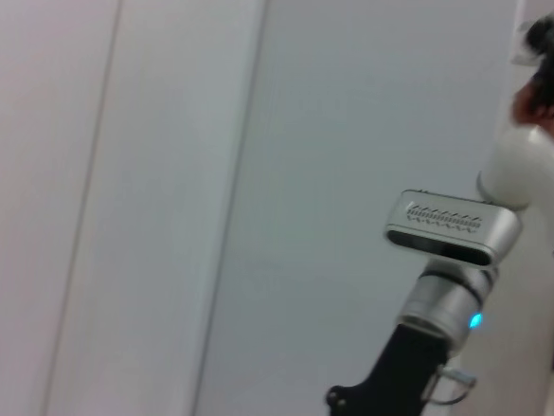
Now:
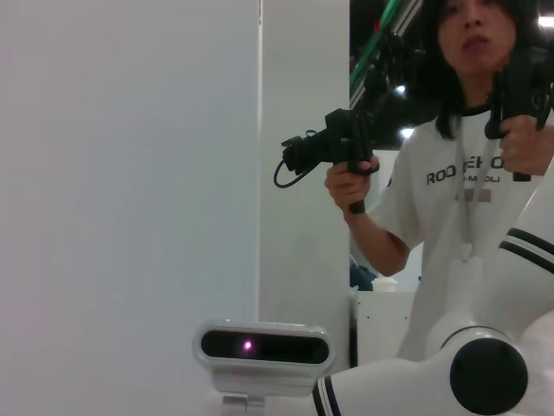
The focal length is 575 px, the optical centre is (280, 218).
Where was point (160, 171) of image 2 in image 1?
[406, 111]
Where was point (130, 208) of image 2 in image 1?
[374, 143]
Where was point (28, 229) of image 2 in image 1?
[288, 153]
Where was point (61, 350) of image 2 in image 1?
[302, 257]
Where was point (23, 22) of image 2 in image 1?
out of view
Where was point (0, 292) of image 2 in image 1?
[260, 202]
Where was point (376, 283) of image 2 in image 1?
out of view
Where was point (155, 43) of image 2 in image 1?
out of view
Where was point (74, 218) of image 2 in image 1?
[325, 147]
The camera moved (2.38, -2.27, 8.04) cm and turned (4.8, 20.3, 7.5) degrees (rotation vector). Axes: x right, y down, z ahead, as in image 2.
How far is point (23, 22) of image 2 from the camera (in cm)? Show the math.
Same point in image 1: out of view, so can't triangulate
Depth ≈ 80.4 cm
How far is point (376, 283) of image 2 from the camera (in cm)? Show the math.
Same point in image 1: out of view, so can't triangulate
Depth ≈ 203.4 cm
